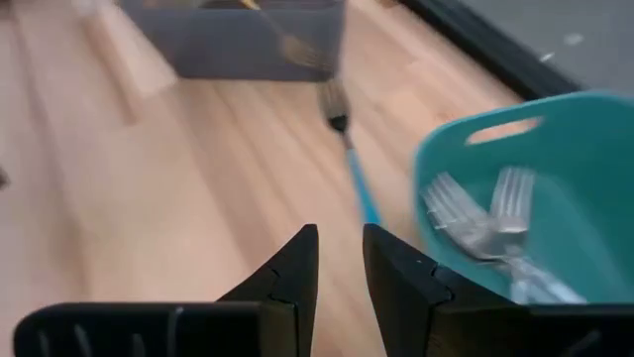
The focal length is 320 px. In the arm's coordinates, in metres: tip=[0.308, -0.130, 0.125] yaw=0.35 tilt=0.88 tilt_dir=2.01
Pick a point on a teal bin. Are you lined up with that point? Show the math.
Teal bin: at (580, 203)
Spot straight below the gripper: (348, 299)
Error right in the image: about 0.168 m
Error up in the image: about 0.062 m
Image right, in the arm's axes = (cos(yaw), sin(yaw)) = (cos(0.35), sin(0.35)) = (0.939, 0.343)
Image up, in the arm's axes = (-sin(yaw), cos(yaw)) = (-0.343, 0.939)
Move = error right * image right + error up * image up = 0.168 * (0.939, 0.343) + 0.062 * (-0.343, 0.939) = (0.136, 0.116) m
New position = tip + move = (0.308, -0.130) + (0.136, 0.116) = (0.444, -0.014) m
Distance to move = sqrt(0.136^2 + 0.116^2) = 0.179 m
Lined up (within 0.02 m)? 0.179 >= 0.02, so no
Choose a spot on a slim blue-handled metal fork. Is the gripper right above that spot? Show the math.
Slim blue-handled metal fork: at (353, 158)
Spot straight below the gripper: (348, 299)
Error right in the image: about 0.009 m
Error up in the image: about 0.113 m
Image right, in the arm's axes = (cos(yaw), sin(yaw)) = (cos(0.35), sin(0.35)) = (0.939, 0.343)
Image up, in the arm's axes = (-sin(yaw), cos(yaw)) = (-0.343, 0.939)
Move = error right * image right + error up * image up = 0.009 * (0.939, 0.343) + 0.113 * (-0.343, 0.939) = (-0.030, 0.109) m
New position = tip + move = (0.308, -0.130) + (-0.030, 0.109) = (0.278, -0.021) m
Distance to move = sqrt((-0.030)^2 + 0.109^2) = 0.113 m
Lined up (within 0.02 m)? 0.113 >= 0.02, so no
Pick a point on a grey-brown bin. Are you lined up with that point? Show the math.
Grey-brown bin: at (233, 40)
Spot straight below the gripper: (348, 299)
Error right in the image: about -0.090 m
Error up in the image: about 0.204 m
Image right, in the arm's axes = (cos(yaw), sin(yaw)) = (cos(0.35), sin(0.35)) = (0.939, 0.343)
Image up, in the arm's axes = (-sin(yaw), cos(yaw)) = (-0.343, 0.939)
Move = error right * image right + error up * image up = -0.090 * (0.939, 0.343) + 0.204 * (-0.343, 0.939) = (-0.154, 0.161) m
New position = tip + move = (0.308, -0.130) + (-0.154, 0.161) = (0.154, 0.031) m
Distance to move = sqrt((-0.154)^2 + 0.161^2) = 0.223 m
Lined up (within 0.02 m)? 0.223 >= 0.02, so no
